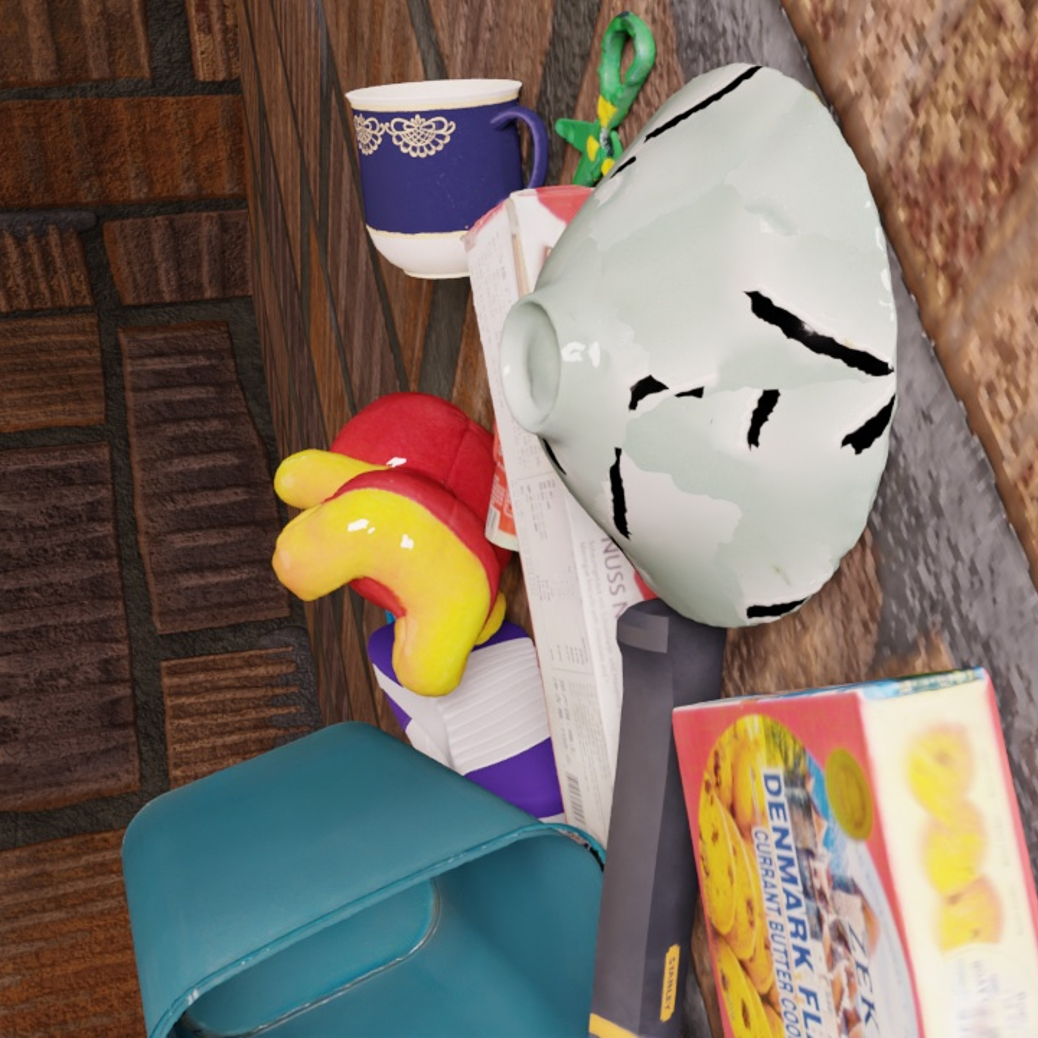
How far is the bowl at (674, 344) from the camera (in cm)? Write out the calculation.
Endpoints: (728, 63), (724, 628)
Physical size ≈ 17.2 cm
Size in the image = √((728 - 724)² + (628 - 63)²) = 565 px
Focal length ≈ 1320 px
Distance = focal length × physical size / size in the image = 1320 × 17.2 / 565 = 40.2 cm
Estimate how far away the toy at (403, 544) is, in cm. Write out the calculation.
Endpoints: (416, 392), (416, 694)
Physical size ≈ 16.9 cm
Size in the image = 694 - 392 = 302 px
Distance = focal length × physical size / size in the image = 1320 × 16.9 / 302 = 73.9 cm
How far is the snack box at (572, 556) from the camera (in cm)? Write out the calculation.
Endpoints: (505, 200), (605, 841)
Physical size ≈ 27.5 cm
Size in the image = √((605 - 505)² + (841 - 200)²) = 649 px
Distance = focal length × physical size / size in the image = 1320 × 27.5 / 649 = 55.9 cm
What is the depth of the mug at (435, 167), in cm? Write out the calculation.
Endpoints: (359, 176), (546, 176)
Physical size ≈ 9.4 cm
Size in the image = 546 - 359 = 187 px
Distance = focal length × physical size / size in the image = 1320 × 9.4 / 187 = 66.4 cm
